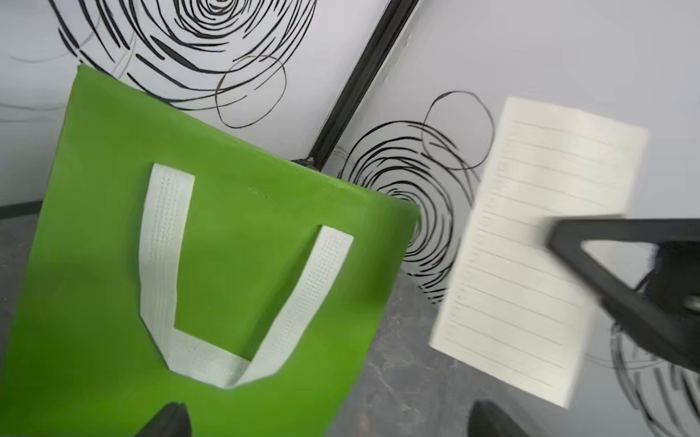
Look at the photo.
**Question:** Which sits in front relative to the camera, the spot at pixel (74, 23) or the spot at pixel (616, 396)?
**Answer:** the spot at pixel (74, 23)

**Question:** Answer this for the image: the spot at pixel (69, 436) closer to the camera than the spot at pixel (474, 152)? Answer yes or no.
**Answer:** yes

**Question:** So how far is the spot at pixel (36, 385) from the spot at pixel (69, 436)? Use centimetres. Roughly is fine. Write numbers in words.
**Answer:** five centimetres

**Question:** Calculate the distance from the spot at pixel (474, 152) to the spot at pixel (616, 396). Use centimetres. Roughly is fine. Write numbers in words.
**Answer:** thirty-eight centimetres

**Question:** What distance is the spot at pixel (34, 277) from the camera at? Use centimetres. Roughly is fine. Write numbers in words.
**Answer:** twenty-two centimetres

**Question:** I want to know how far the spot at pixel (36, 385) is from the camera. Use centimetres. Roughly is fine. Write numbers in words.
**Answer:** twenty-three centimetres

**Question:** Range to the spot at pixel (4, 416)? Use centimetres. Roughly is fine. Write numbers in words.
**Answer:** twenty-three centimetres

